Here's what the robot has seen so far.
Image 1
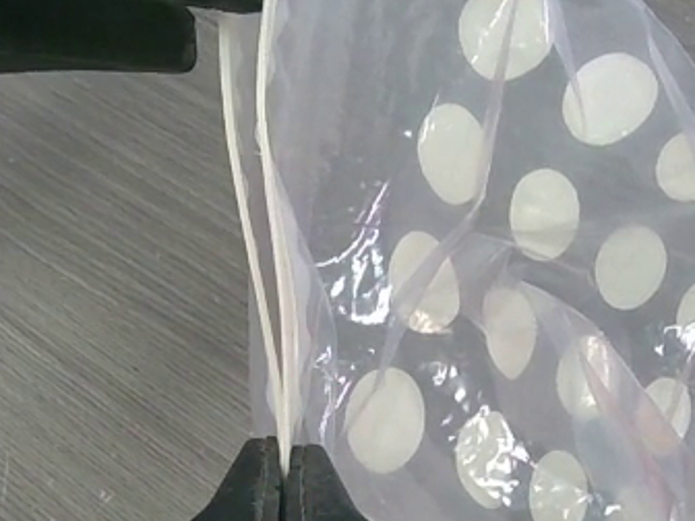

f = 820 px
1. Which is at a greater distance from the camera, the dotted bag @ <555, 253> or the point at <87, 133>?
the point at <87, 133>
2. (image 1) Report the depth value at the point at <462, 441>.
23.3 centimeters
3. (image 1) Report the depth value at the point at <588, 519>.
25.8 centimeters
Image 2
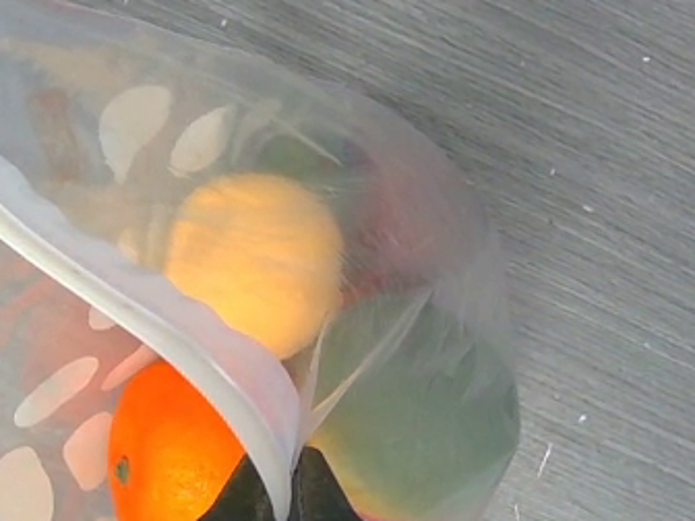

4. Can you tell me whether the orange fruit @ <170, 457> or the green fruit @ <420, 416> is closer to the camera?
the orange fruit
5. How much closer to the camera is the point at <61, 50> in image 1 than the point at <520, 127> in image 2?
17.3 centimeters
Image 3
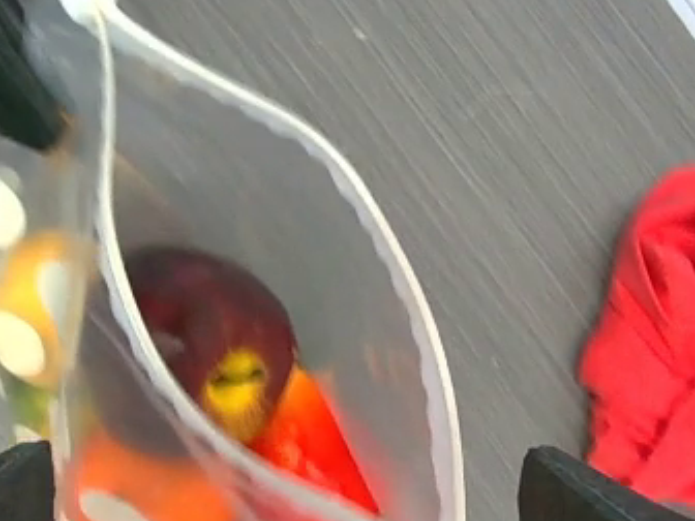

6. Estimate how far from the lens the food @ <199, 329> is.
27.3 centimeters
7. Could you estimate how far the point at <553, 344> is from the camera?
50.5 centimeters
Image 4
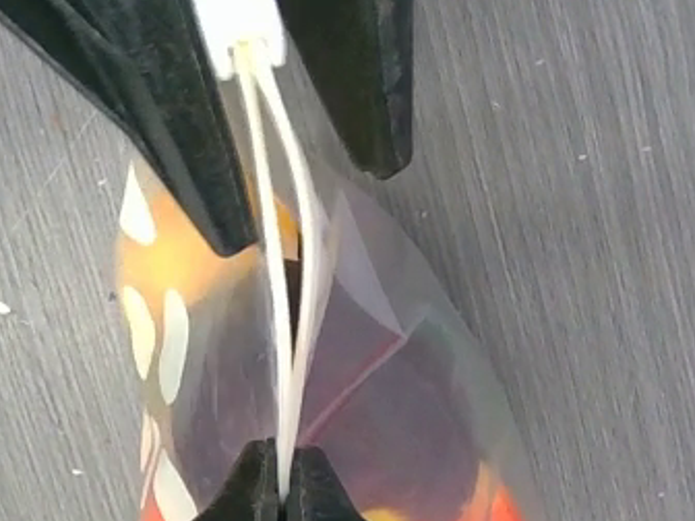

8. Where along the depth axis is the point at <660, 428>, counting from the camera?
36.0 centimeters
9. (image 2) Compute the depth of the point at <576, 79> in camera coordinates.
35.6 centimeters
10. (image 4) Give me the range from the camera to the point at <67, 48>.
13.8 centimeters
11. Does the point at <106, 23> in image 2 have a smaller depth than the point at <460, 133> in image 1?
no
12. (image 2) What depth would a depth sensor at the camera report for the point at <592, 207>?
35.8 centimeters
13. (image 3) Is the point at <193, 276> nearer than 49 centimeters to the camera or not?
yes
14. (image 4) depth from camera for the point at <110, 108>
13.8 centimeters
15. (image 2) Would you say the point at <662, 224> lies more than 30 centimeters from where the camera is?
yes
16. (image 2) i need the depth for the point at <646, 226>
35.9 centimeters
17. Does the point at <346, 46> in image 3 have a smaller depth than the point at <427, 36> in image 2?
no
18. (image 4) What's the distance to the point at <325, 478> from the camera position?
12.0 centimeters
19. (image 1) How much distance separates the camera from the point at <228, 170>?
40.3 centimeters
